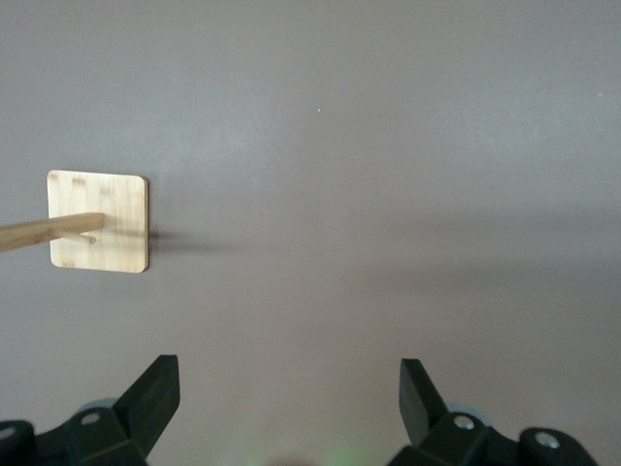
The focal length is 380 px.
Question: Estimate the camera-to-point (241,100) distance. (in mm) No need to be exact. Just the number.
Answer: 593

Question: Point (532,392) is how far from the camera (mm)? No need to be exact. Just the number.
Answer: 658

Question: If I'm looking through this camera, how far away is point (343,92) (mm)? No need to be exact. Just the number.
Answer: 588

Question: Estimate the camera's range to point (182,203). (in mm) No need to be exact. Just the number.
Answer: 621

